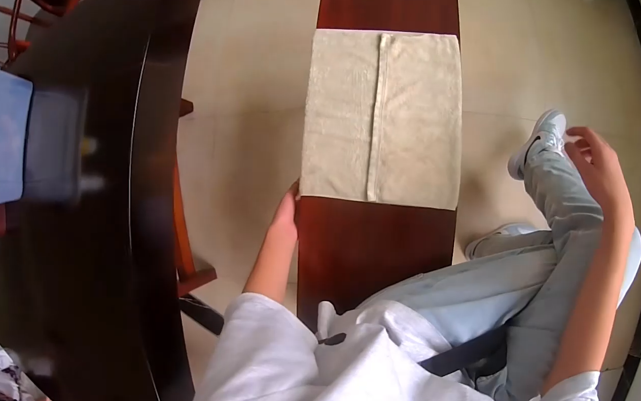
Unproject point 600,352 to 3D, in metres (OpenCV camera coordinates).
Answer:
(0.351, 0.186, 0.239)

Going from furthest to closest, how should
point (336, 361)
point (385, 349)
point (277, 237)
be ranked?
1. point (277, 237)
2. point (336, 361)
3. point (385, 349)

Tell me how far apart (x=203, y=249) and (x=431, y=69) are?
1004 mm

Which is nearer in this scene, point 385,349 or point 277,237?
point 385,349

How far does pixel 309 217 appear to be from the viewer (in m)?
0.598

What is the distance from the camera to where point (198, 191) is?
114.9cm

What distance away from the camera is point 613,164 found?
10.82 inches

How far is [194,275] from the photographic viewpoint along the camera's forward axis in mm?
1019

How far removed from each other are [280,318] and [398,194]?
11.94 inches

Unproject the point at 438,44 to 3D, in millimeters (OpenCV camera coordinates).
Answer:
(216, -302, 513)

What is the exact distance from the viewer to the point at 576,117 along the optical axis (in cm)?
77.8

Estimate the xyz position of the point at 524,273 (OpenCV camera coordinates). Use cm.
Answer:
(29.9, 10.3, 38.0)

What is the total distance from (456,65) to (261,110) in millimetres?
733

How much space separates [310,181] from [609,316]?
536mm

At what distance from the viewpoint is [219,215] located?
44.52 inches

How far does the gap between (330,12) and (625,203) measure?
61.6 centimetres

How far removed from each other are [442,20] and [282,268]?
55.9 cm

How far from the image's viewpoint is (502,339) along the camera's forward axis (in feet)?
1.181

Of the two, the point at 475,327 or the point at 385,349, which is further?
the point at 475,327

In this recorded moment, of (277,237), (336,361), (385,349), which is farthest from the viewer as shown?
(277,237)

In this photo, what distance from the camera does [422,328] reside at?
1.261 ft

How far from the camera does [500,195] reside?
898 mm
